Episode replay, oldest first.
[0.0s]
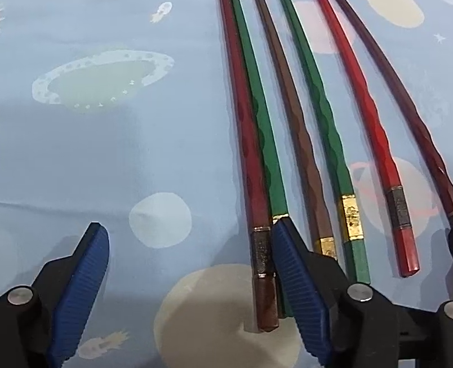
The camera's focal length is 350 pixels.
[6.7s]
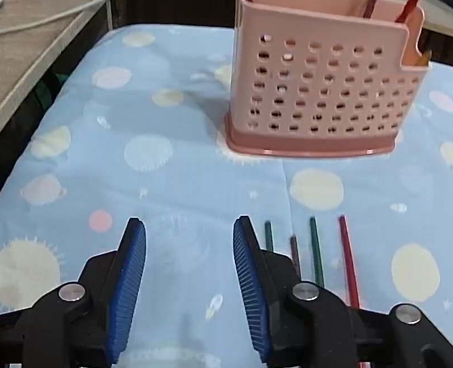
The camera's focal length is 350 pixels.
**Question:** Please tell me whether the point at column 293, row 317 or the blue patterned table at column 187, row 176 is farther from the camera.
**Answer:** blue patterned table at column 187, row 176

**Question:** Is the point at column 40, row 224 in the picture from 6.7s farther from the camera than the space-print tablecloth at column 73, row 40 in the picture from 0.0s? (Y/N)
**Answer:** Y.

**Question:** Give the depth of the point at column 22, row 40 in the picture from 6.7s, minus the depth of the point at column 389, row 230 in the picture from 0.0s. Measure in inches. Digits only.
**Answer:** 7.0

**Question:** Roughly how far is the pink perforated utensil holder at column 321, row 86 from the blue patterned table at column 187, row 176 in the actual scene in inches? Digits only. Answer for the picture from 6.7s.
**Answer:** 5.5

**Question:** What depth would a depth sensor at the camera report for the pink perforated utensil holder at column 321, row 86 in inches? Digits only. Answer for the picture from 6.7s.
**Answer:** 10.7

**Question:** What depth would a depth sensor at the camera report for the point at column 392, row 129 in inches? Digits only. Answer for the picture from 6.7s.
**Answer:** 12.9

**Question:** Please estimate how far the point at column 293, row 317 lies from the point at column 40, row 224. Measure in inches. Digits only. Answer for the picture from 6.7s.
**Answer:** 9.7

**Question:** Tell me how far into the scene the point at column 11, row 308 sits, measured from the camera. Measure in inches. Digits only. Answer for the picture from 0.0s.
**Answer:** 2.7

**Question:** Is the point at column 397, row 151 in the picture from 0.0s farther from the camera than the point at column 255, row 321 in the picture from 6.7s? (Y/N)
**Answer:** Y.

